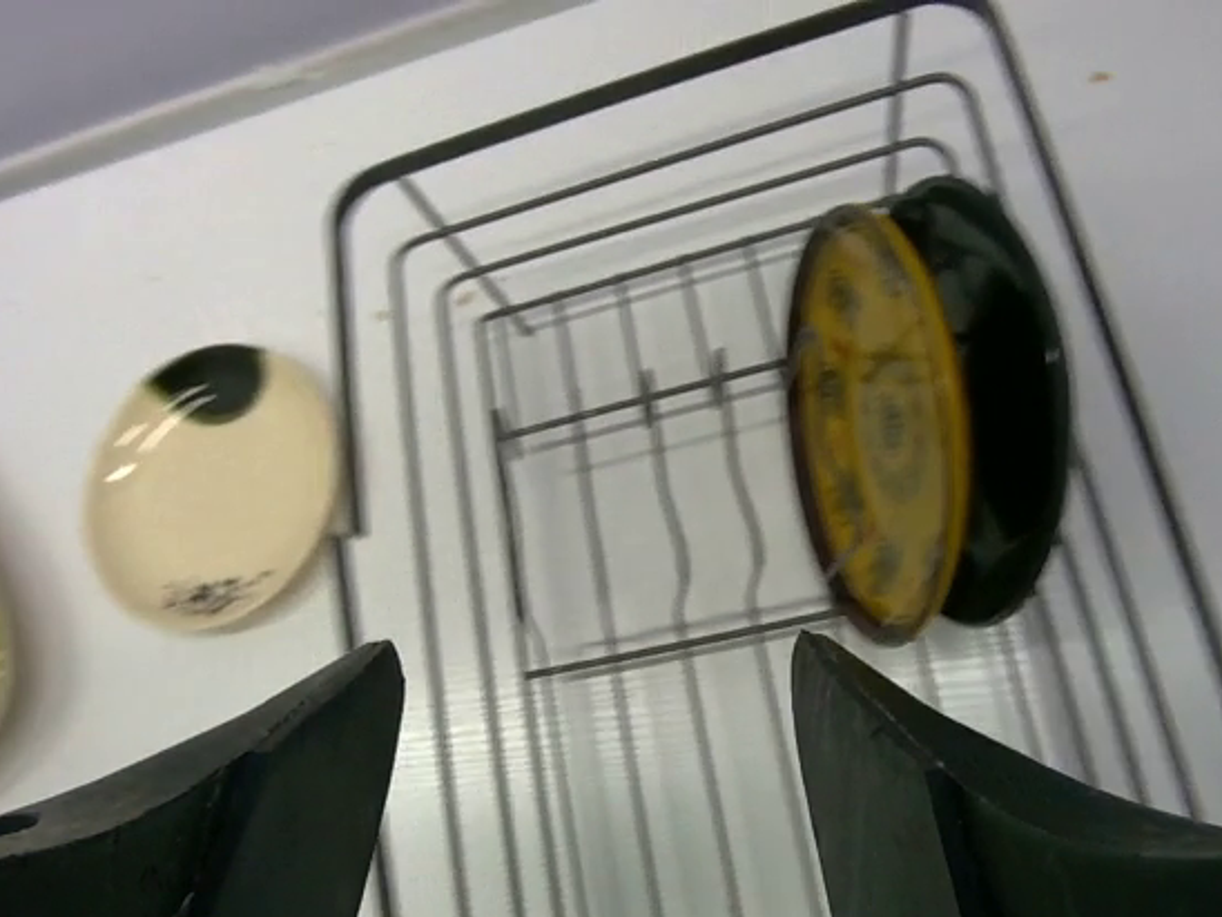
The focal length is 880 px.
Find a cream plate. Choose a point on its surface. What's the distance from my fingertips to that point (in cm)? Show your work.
Where the fingertips would meet: at (595, 656), depth: about 14.9 cm
Cream plate: at (212, 480), depth: about 46.3 cm
Ahead = object depth - fingertip depth = 46.3 - 14.9 = 31.4 cm
Right of the fingertips: about -21.3 cm
Down from the fingertips: about -5.1 cm
Distance = sqrt(ahead^2 + right^2 + down^2) = sqrt(31.4^2 + (-21.3)^2 + (-5.1)^2) = 38.3 cm
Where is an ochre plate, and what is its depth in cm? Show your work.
Location: (877, 389)
Edge pixels: (879, 217), (879, 641)
Apparent size = 641 - 217 = 424 px
Real size: about 14.4 cm
Depth = focal length * real size / apparent size = 880 * 14.4 / 424 = 29.9 cm
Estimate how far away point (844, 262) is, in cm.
30.6
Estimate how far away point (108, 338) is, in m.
0.507
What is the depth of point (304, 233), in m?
0.486
